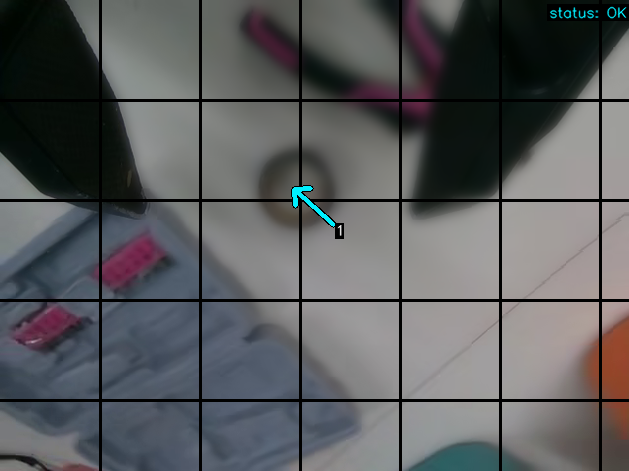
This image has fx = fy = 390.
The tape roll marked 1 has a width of 45 mm.
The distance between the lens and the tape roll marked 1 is 220 mm.
